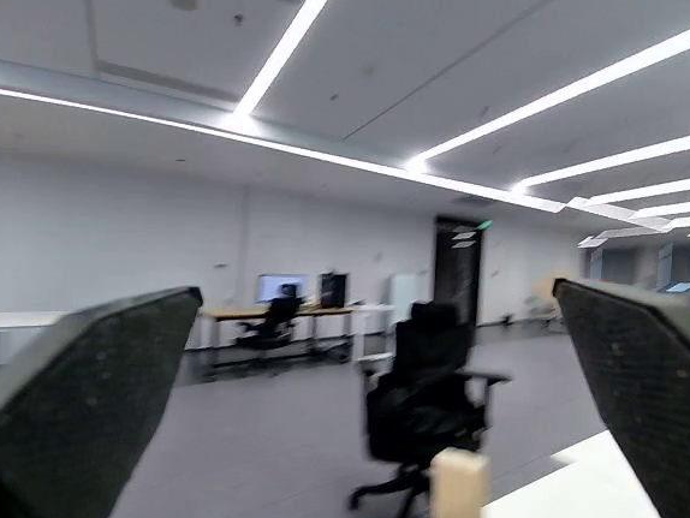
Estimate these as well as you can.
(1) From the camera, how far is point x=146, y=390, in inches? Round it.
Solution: I'd estimate 3in.
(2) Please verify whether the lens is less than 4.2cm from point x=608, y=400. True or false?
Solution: false
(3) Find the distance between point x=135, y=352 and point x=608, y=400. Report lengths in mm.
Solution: The distance is about 92mm.
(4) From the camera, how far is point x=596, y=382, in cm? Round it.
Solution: Around 8cm.
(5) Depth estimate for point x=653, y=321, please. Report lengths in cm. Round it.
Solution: 6cm.
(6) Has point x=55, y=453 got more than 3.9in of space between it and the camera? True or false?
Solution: false
